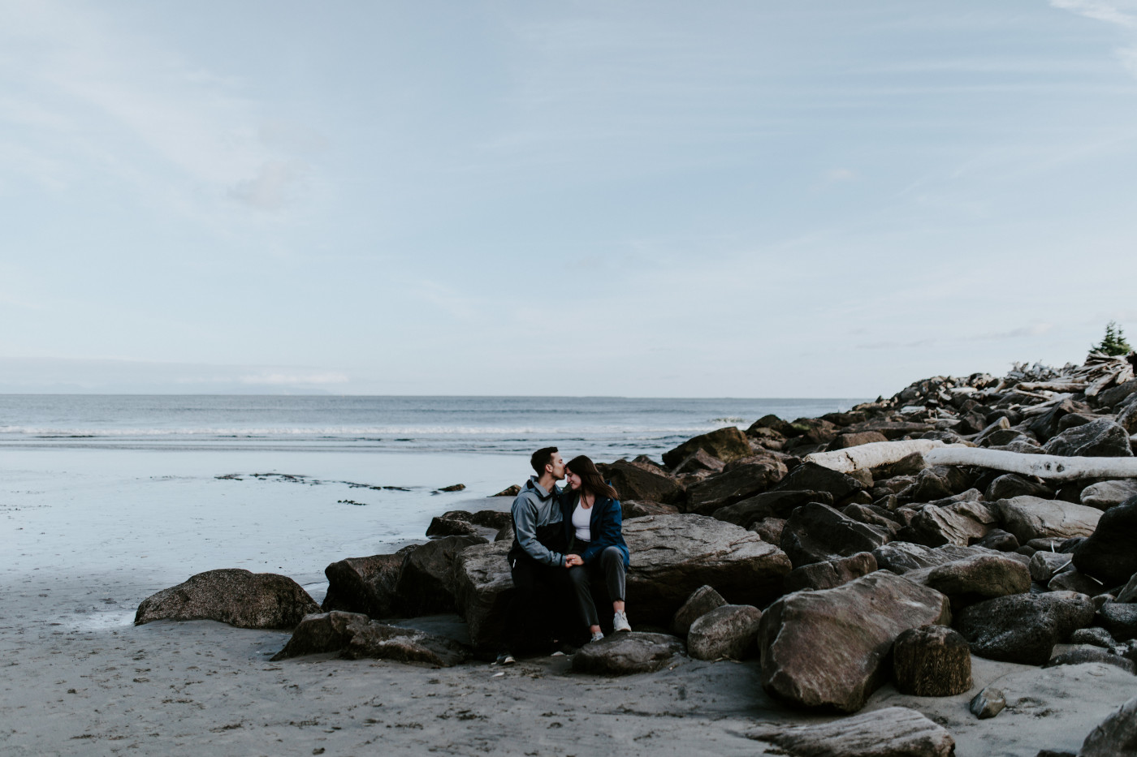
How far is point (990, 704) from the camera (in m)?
3.994
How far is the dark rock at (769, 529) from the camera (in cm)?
828.9
